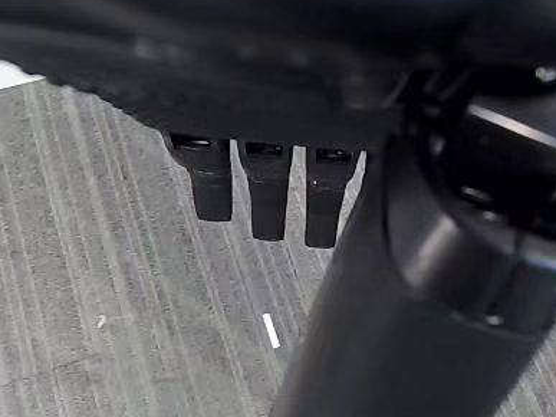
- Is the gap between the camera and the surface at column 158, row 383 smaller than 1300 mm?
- yes
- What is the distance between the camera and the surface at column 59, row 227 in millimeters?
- about 669 mm
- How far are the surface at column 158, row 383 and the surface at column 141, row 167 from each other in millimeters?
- about 315 mm
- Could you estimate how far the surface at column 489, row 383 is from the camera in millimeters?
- about 55 mm
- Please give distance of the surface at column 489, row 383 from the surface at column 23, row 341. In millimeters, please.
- about 687 mm
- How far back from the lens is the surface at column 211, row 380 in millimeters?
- about 601 mm
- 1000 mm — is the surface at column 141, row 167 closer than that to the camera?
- yes
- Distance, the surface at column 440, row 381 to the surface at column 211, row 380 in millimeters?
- about 596 mm
